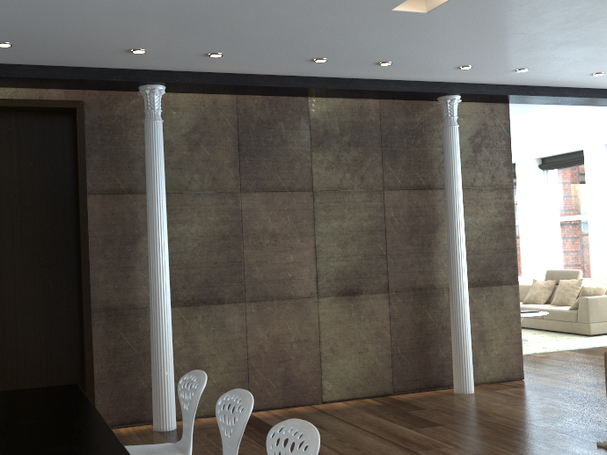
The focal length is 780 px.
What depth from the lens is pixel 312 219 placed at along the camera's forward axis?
738 centimetres

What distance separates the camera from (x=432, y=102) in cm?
794

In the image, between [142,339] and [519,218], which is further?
[519,218]

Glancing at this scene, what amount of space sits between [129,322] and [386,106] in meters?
3.24

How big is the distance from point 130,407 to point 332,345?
1.96m

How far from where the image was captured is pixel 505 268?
8.18 m

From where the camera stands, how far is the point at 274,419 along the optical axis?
22.2 ft

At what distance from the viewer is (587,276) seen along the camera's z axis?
1396cm

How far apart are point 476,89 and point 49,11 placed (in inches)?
170

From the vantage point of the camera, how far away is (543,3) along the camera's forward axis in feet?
16.9

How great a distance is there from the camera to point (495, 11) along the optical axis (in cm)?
529

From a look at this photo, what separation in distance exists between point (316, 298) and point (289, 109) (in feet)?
5.90

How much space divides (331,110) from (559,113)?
368 centimetres

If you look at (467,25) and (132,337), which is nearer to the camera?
(467,25)

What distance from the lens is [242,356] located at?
7062 millimetres

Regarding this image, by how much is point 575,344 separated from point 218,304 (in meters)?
5.82

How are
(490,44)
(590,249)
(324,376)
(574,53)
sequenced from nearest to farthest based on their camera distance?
(490,44), (574,53), (324,376), (590,249)

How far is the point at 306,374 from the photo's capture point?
729 centimetres

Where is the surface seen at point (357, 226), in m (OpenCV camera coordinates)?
(0.52, -0.01, 7.56)

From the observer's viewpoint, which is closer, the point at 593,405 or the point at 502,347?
the point at 593,405

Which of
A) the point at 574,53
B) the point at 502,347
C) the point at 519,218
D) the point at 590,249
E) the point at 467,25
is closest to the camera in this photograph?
the point at 467,25

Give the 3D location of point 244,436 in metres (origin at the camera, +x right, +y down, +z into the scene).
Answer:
(-0.47, 1.65, 6.15)

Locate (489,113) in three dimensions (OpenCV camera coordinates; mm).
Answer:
(1939, -1193, 8189)
